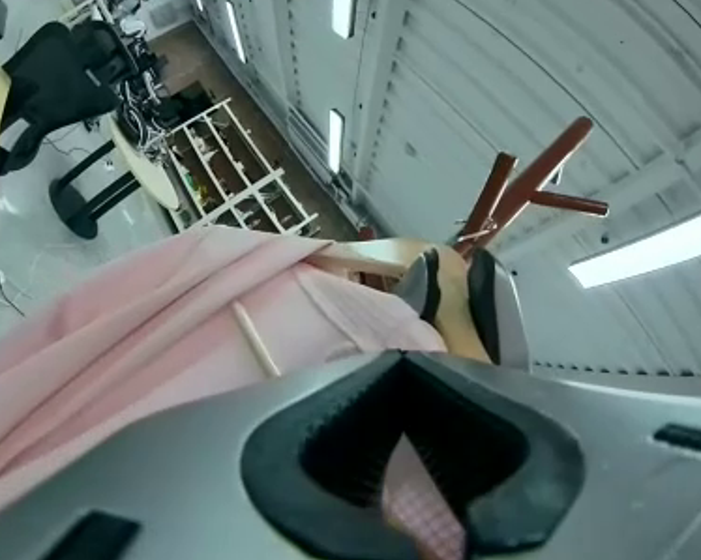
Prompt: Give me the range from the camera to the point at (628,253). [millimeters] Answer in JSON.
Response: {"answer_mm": 1019}

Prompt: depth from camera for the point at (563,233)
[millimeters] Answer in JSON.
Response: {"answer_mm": 1589}

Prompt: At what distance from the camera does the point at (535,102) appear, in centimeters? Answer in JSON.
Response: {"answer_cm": 122}

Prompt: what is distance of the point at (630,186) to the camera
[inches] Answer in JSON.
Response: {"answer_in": 38}

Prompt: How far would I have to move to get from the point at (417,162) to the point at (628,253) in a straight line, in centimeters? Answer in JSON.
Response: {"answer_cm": 212}

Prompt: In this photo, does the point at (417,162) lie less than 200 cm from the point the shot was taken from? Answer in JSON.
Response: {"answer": false}

